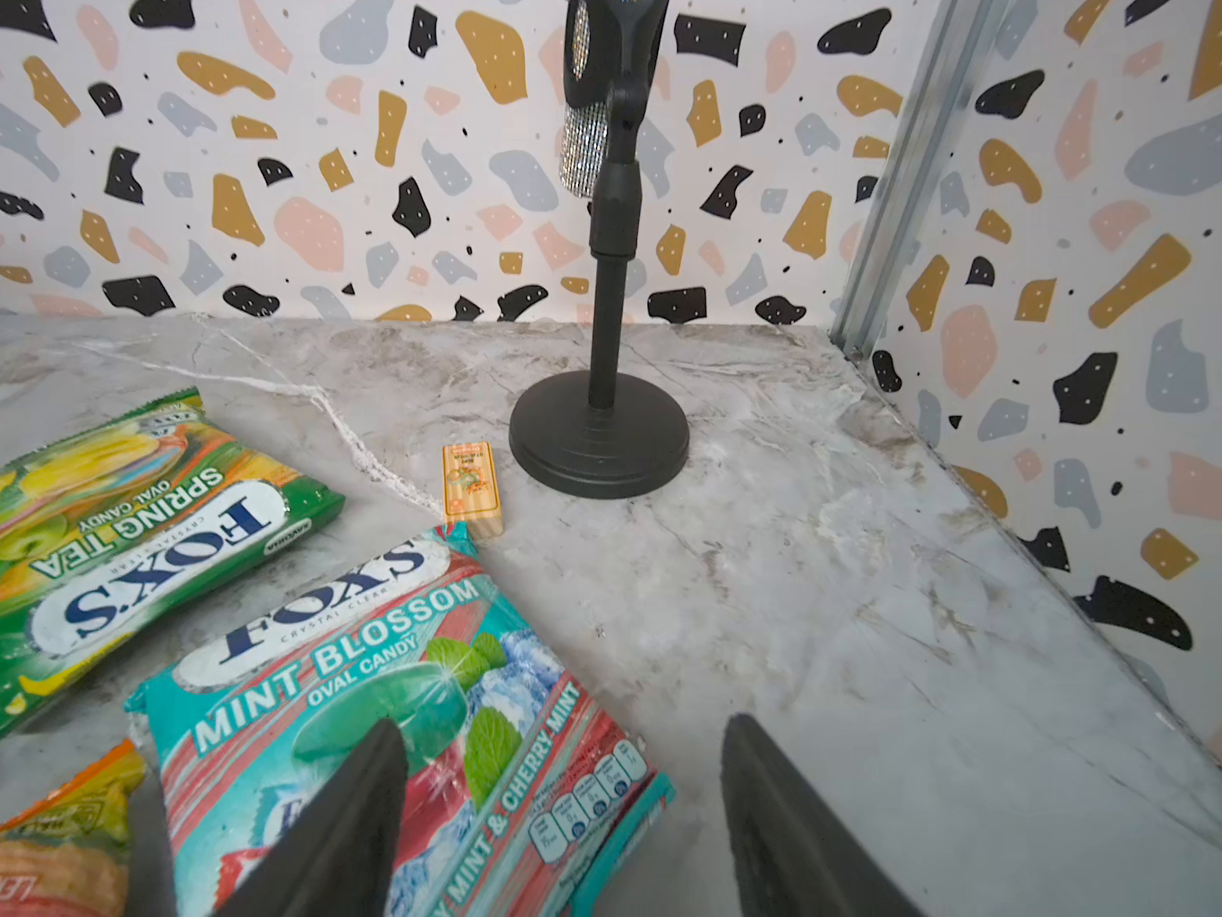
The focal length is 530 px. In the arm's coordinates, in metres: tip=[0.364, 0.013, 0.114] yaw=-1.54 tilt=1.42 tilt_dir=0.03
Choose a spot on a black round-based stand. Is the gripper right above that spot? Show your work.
Black round-based stand: pixel (594, 452)
Where the gripper would land: below the image
Gap right in the image: about 0.023 m
Gap up in the image: about 0.194 m
Image right, in the arm's axes = (cos(yaw), sin(yaw)) = (cos(-1.54), sin(-1.54)) = (0.031, -1.000)
Image up, in the arm's axes = (-sin(yaw), cos(yaw)) = (1.000, 0.031)
Move = gap right * image right + gap up * image up = 0.023 * (0.031, -1.000) + 0.194 * (1.000, 0.031) = (0.195, -0.017) m
Target = tip + move = (0.364, 0.013) + (0.195, -0.017) = (0.559, -0.004) m
Distance to move = sqrt(0.195^2 + (-0.017)^2) = 0.196 m
Lined up (within 0.02 m)? 0.196 >= 0.02, so no
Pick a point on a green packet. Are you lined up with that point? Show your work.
Green packet: pixel (67, 547)
Where the gripper would land: below the image
Gap right in the image: about -0.202 m
Gap up in the image: about 0.109 m
Image right, in the arm's axes = (cos(yaw), sin(yaw)) = (cos(-1.54), sin(-1.54)) = (0.031, -1.000)
Image up, in the arm's axes = (-sin(yaw), cos(yaw)) = (1.000, 0.031)
Move = gap right * image right + gap up * image up = -0.202 * (0.031, -1.000) + 0.109 * (1.000, 0.031) = (0.103, 0.205) m
Target = tip + move = (0.364, 0.013) + (0.103, 0.205) = (0.467, 0.218) m
Distance to move = sqrt(0.103^2 + 0.205^2) = 0.229 m
Lined up (within 0.02 m)? 0.229 >= 0.02, so no
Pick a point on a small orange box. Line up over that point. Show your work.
Small orange box: pixel (474, 504)
Where the gripper would land: below the image
Gap right in the image: about -0.040 m
Gap up in the image: about 0.156 m
Image right, in the arm's axes = (cos(yaw), sin(yaw)) = (cos(-1.54), sin(-1.54)) = (0.031, -1.000)
Image up, in the arm's axes = (-sin(yaw), cos(yaw)) = (1.000, 0.031)
Move = gap right * image right + gap up * image up = -0.040 * (0.031, -1.000) + 0.156 * (1.000, 0.031) = (0.155, 0.045) m
Target = tip + move = (0.364, 0.013) + (0.155, 0.045) = (0.519, 0.058) m
Distance to move = sqrt(0.155^2 + 0.045^2) = 0.161 m
Lined up to begin with (within 0.02 m)? 0.161 >= 0.02, so no
